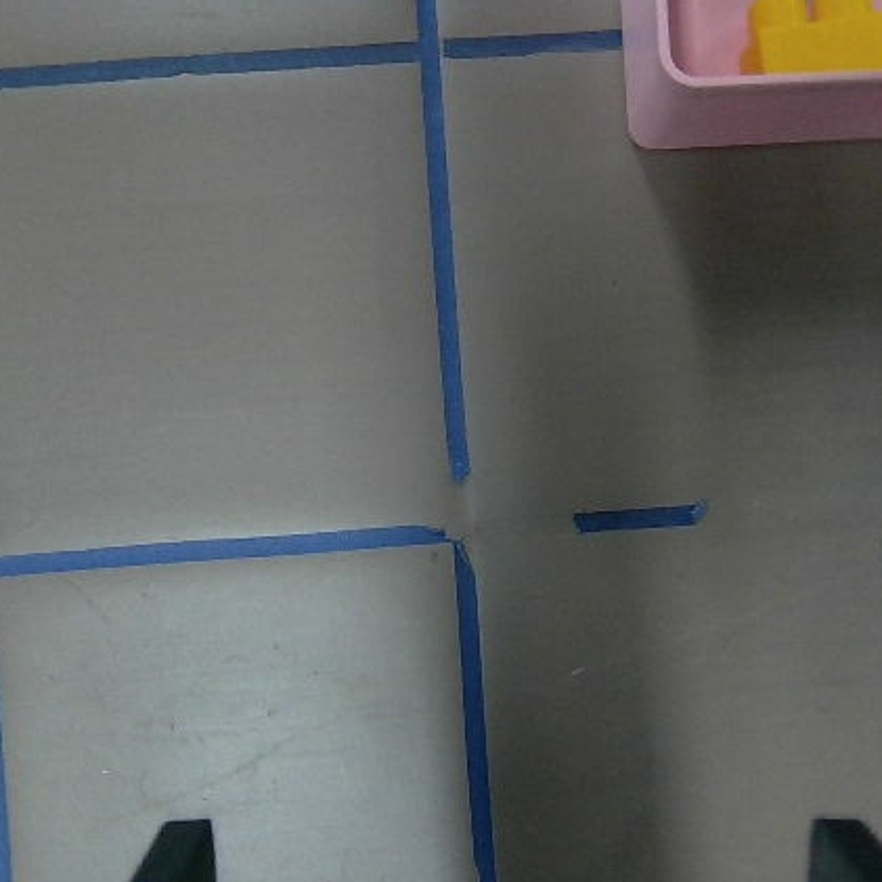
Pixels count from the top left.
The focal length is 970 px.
**How far should I advance the hand so its fingertips are level with the yellow block in centimetres?**
33.1 cm

**Which direction and how far sideways to align the fingertips with the yellow block in centimetres?**
right: 17.8 cm

